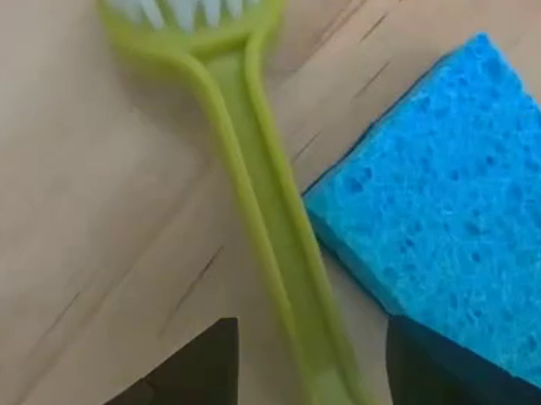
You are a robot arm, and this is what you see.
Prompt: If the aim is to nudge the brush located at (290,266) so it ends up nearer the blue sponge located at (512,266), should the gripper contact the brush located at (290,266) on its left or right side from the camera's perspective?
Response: Left

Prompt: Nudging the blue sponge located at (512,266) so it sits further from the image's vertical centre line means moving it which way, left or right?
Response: Right

